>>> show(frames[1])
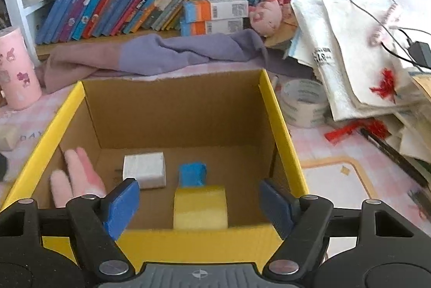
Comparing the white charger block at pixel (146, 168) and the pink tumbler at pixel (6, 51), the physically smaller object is the white charger block.
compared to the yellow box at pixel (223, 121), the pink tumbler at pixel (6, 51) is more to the left in this shot.
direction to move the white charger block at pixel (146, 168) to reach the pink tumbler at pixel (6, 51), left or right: left
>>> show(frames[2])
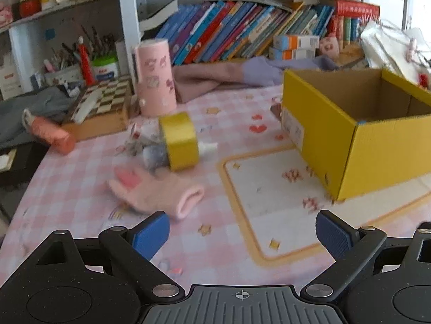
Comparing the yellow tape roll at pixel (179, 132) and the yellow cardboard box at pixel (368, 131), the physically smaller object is the yellow tape roll.
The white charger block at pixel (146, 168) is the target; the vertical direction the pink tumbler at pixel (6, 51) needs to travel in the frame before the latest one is down.
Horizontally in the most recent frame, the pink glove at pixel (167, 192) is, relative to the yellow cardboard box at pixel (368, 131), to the left.
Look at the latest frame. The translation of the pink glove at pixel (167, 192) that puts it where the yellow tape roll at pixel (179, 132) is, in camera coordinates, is 0.01 metres right, 0.08 metres up and 0.02 metres forward.
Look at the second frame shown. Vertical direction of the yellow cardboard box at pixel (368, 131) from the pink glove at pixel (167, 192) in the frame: up
